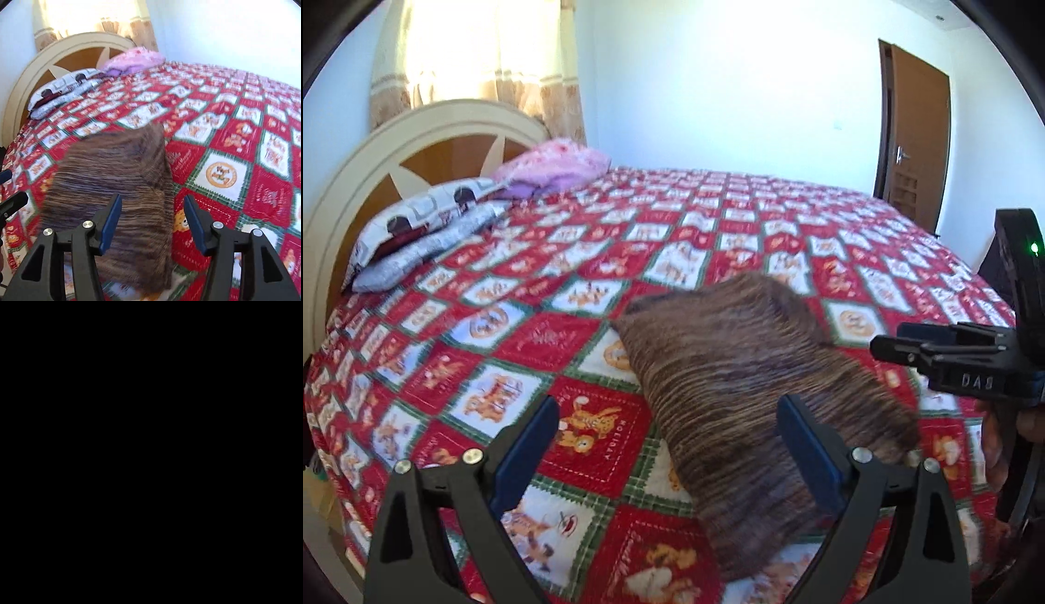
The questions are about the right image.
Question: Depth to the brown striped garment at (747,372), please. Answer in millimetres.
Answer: ~200 millimetres.

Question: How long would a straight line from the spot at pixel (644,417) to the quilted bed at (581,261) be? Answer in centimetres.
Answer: ~32.1 centimetres.

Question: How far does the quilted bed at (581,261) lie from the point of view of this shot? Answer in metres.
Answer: ~0.455 metres.

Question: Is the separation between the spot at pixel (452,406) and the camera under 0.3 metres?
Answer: Yes.

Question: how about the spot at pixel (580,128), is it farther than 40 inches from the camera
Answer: Yes.

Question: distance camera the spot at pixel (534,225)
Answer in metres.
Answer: ~0.659 metres.

